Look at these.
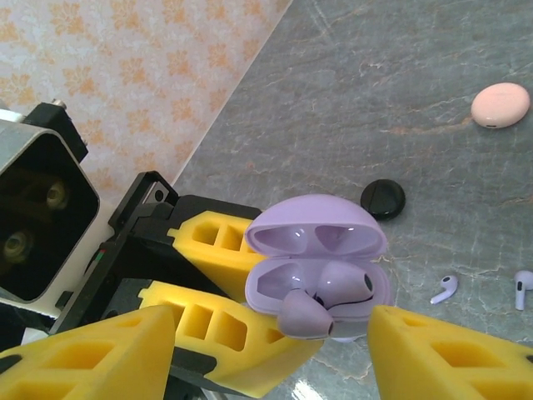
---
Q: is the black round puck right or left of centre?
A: right
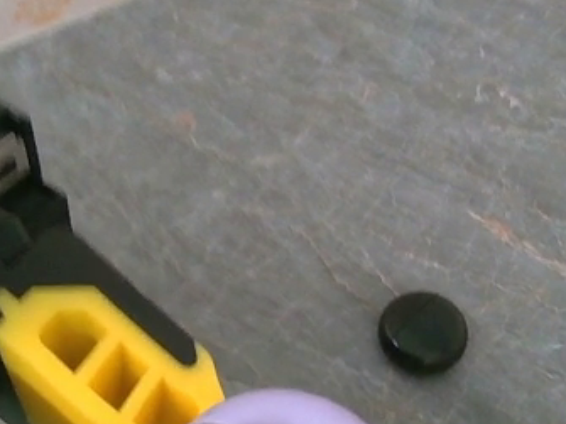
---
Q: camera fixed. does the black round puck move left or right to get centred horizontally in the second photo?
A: left
